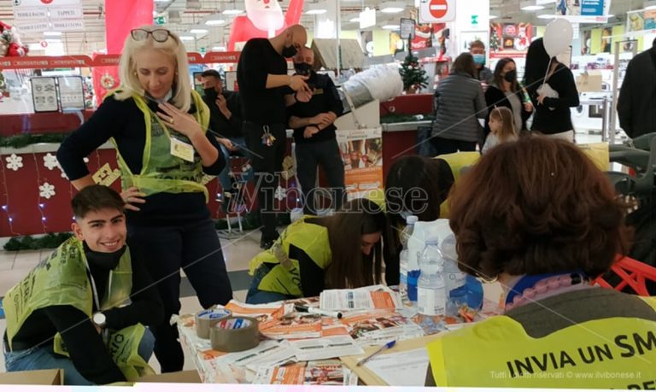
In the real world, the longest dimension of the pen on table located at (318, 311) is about fifteen centimetres.
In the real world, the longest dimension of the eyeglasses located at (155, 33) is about fourteen centimetres.
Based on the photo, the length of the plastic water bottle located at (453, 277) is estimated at twenty-four centimetres.
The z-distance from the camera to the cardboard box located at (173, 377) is two hundred eighty-one centimetres.
